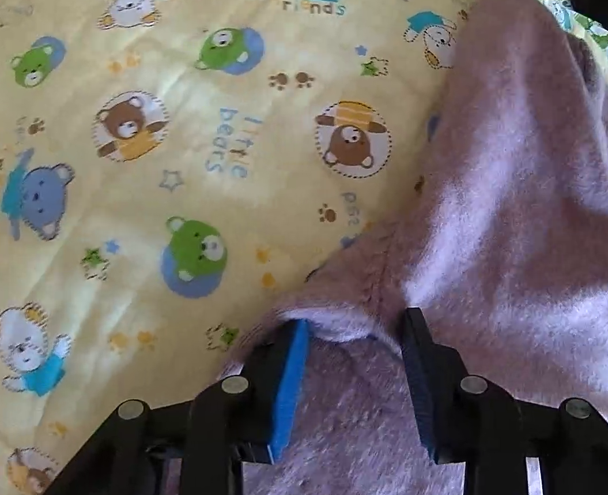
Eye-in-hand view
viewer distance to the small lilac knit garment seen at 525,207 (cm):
13.4
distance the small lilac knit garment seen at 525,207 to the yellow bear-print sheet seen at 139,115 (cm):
16.5
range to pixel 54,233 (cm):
10.7
